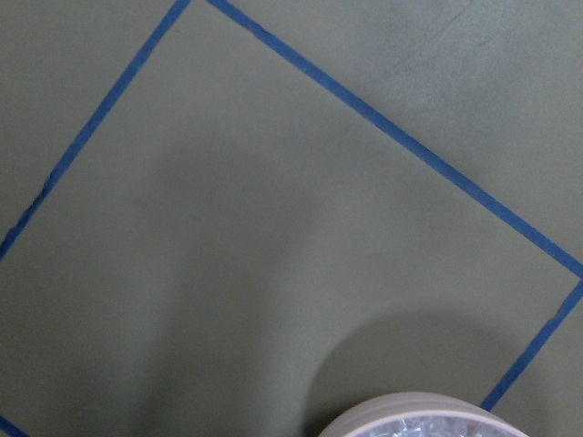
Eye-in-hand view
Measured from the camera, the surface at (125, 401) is 35.8 cm away.
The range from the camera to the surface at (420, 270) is 34.6 cm.
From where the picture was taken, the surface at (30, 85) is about 34.7 cm away.
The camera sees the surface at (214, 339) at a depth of 35.4 cm.
